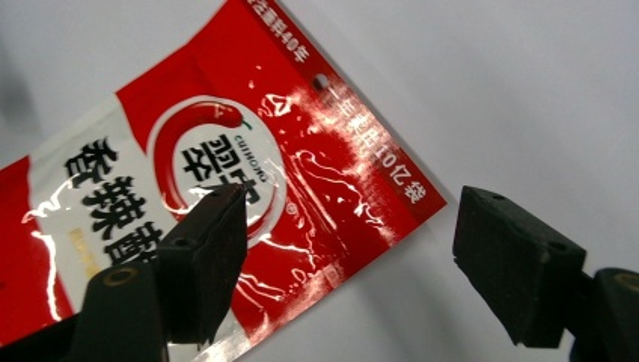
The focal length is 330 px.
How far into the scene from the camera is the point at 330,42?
0.176 metres

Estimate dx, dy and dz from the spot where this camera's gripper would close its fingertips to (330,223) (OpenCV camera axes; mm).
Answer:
(-4, 12, 32)

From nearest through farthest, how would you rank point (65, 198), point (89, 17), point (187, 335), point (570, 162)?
1. point (187, 335)
2. point (570, 162)
3. point (65, 198)
4. point (89, 17)

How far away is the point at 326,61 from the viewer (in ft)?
0.515

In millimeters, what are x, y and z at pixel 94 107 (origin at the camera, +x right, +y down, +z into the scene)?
(-131, -43, 189)

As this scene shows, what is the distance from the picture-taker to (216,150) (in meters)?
0.165

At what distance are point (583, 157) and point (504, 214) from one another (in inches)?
3.76

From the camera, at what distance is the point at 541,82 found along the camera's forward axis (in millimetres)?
151

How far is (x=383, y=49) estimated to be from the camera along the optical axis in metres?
0.169

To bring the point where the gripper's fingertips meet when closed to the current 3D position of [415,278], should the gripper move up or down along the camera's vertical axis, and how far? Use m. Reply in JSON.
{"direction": "down", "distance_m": 0.034}

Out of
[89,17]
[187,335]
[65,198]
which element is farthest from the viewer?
[89,17]

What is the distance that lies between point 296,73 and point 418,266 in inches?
4.23

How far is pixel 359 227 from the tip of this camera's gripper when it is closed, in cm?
3.2

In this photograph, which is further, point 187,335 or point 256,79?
point 256,79

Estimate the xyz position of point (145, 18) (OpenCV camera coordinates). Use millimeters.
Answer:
(-108, -101, 202)

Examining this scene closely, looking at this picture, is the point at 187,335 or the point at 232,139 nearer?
the point at 187,335

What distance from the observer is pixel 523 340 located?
6.8cm

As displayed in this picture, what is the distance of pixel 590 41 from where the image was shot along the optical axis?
0.152 m

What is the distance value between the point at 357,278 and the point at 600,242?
3.88 inches

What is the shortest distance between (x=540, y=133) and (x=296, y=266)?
124 mm

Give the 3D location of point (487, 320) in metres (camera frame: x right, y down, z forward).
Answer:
(0.067, 0.055, 0.130)

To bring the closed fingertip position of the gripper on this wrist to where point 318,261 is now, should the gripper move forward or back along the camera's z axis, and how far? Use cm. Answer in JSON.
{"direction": "forward", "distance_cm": 3.1}

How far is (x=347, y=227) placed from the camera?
142mm

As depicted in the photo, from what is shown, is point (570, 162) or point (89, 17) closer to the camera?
point (570, 162)

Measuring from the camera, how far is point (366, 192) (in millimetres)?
141

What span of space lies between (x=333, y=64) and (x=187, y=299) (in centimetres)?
14.1

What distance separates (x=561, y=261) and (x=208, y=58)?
7.10 inches
